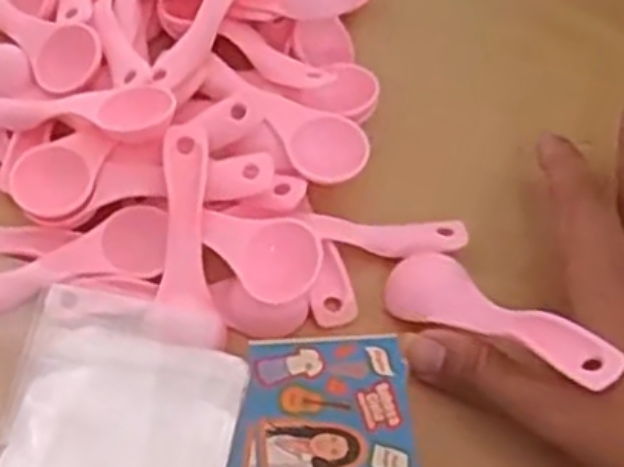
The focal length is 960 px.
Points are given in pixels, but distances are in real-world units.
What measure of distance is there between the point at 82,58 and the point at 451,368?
23.3 centimetres

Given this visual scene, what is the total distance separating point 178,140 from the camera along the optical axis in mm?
430

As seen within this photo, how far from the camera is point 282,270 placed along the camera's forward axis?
1.301 feet

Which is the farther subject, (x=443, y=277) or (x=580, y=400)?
(x=443, y=277)

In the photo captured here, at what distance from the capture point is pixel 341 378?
375mm

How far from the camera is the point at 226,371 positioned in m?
0.37

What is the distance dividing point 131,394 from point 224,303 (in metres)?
0.07

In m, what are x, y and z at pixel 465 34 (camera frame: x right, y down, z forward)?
(0.080, -0.105, 0.530)

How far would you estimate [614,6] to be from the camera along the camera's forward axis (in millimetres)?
559

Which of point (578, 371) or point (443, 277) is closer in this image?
point (578, 371)

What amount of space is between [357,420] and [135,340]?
93 mm

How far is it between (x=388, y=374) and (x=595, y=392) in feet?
0.25

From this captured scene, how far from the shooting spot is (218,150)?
43.3 centimetres

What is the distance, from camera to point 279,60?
1.555ft

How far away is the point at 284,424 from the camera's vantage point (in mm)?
361

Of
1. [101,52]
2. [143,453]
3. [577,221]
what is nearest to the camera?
[143,453]

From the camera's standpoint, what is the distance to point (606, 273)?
0.39m

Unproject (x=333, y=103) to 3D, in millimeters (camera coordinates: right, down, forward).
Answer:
(10, -61, 460)

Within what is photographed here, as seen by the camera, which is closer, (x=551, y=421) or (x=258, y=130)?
(x=551, y=421)

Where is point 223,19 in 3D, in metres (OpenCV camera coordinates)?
(-0.044, -0.104, 0.475)

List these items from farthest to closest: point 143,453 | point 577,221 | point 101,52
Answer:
point 101,52, point 577,221, point 143,453

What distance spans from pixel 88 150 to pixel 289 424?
0.521ft

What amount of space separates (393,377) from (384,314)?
0.155 ft
